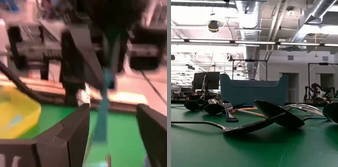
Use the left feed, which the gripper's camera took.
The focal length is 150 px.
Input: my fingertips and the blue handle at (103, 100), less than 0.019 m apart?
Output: no
